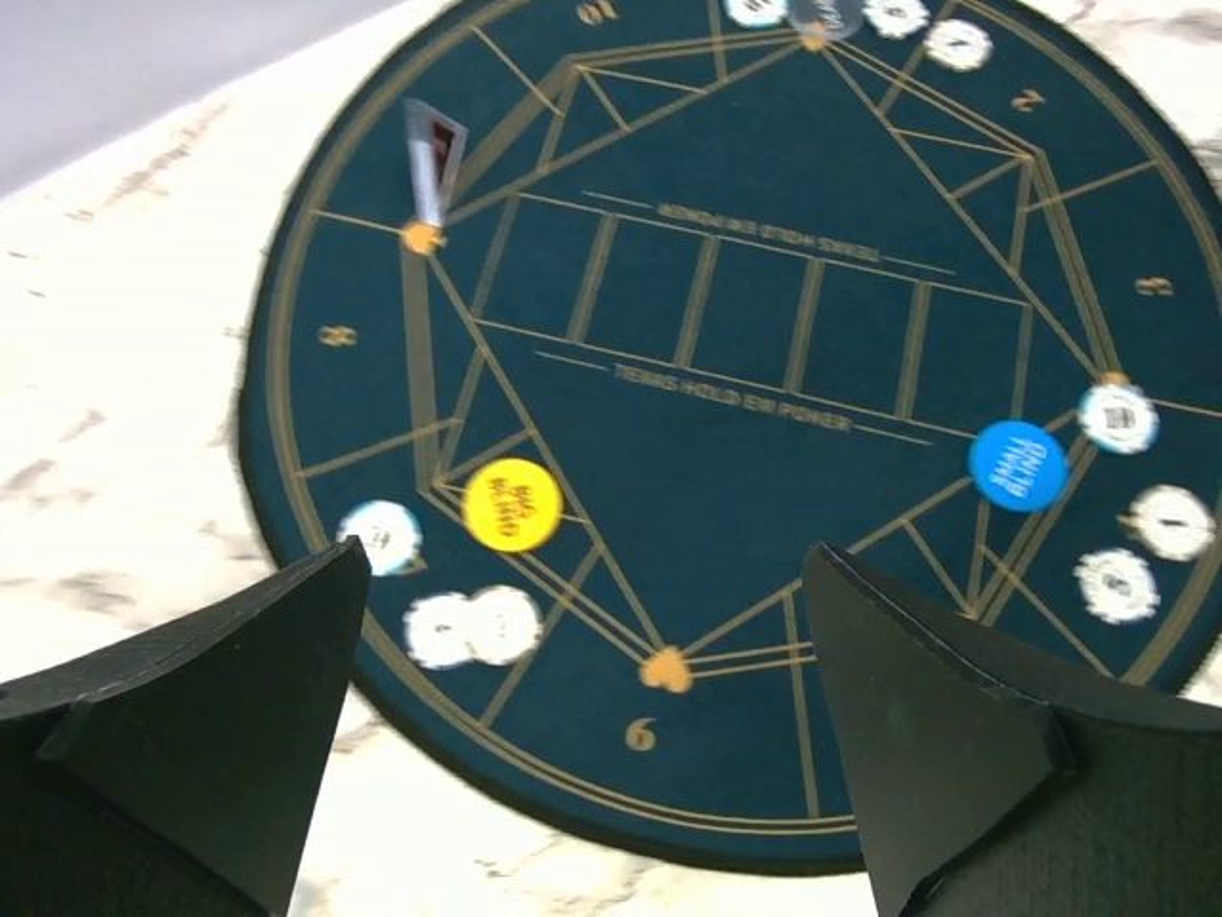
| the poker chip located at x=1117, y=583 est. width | 3.8 cm |
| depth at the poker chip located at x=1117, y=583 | 38.5 cm |
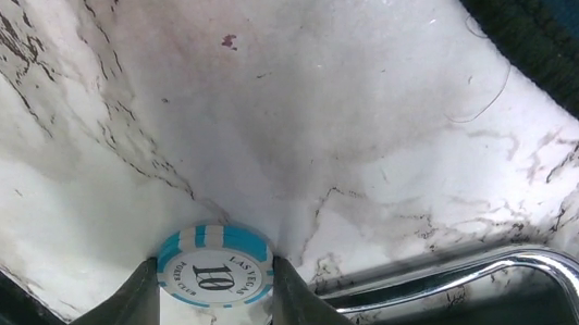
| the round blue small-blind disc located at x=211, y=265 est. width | 3.7 cm |
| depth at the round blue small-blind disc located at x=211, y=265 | 13.8 cm |
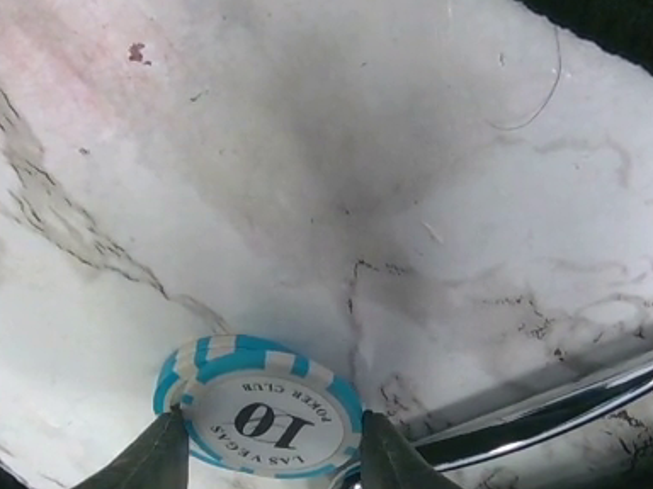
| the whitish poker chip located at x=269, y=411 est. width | 3.8 cm |
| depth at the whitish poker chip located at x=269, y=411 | 14.0 cm |
